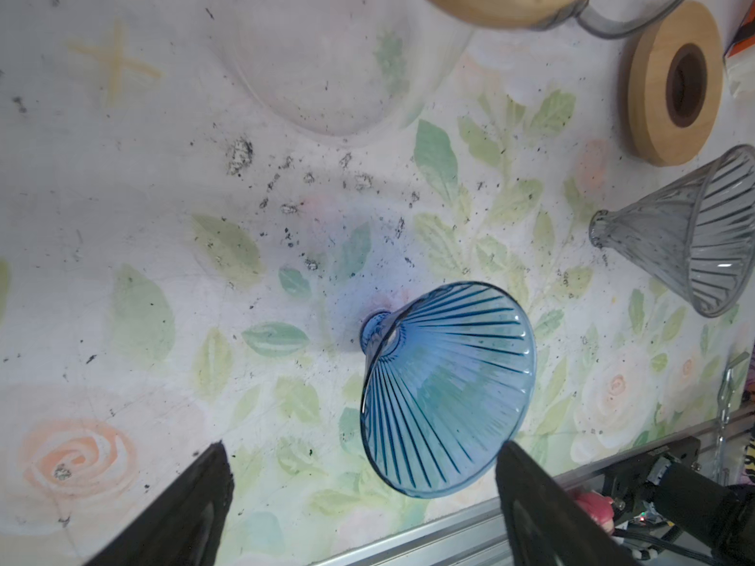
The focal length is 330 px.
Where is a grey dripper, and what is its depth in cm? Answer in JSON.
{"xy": [685, 225], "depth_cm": 20.4}
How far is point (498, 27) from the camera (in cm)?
21.7
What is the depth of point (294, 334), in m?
0.193
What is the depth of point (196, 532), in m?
0.077
